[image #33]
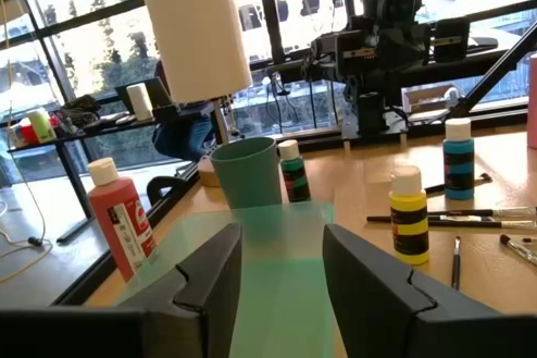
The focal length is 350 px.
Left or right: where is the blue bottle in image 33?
Right
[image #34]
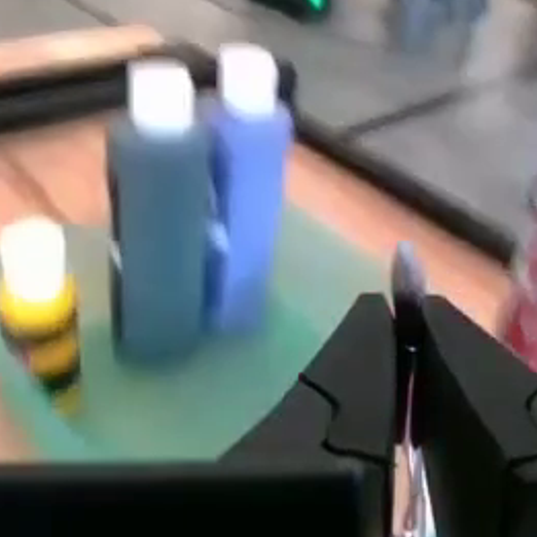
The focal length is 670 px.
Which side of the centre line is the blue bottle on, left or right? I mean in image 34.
Left
